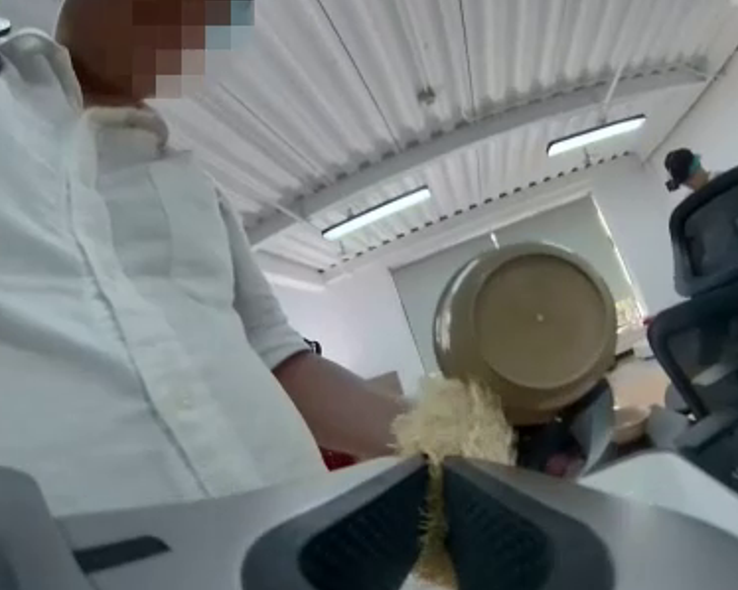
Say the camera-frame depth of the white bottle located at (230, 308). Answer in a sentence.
I can't answer that: there isn't a white bottle in the photo.
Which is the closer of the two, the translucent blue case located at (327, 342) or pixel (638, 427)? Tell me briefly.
This photo doesn't show any translucent blue case.
